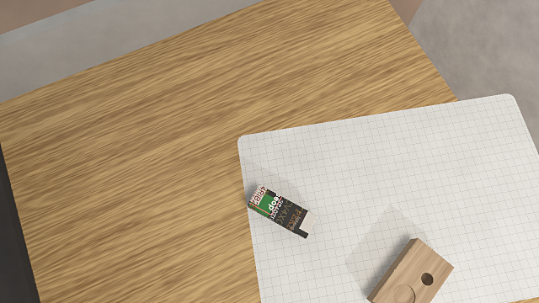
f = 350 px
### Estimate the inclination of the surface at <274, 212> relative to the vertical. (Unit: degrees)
90 degrees.

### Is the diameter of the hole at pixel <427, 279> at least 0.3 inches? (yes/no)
Yes.

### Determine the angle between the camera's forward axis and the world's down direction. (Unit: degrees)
18 degrees.

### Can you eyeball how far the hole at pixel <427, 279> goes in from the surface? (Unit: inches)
0.7 inches.

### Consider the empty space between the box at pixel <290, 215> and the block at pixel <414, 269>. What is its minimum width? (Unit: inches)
4.5 inches.

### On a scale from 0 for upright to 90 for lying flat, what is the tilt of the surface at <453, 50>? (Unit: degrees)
0 degrees.

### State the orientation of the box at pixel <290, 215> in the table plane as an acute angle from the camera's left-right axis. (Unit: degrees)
29 degrees.

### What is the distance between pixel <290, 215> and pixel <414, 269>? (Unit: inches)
7.2 inches.

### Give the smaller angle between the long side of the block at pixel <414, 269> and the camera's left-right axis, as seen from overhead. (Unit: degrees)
48 degrees.

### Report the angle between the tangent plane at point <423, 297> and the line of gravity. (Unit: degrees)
90 degrees.

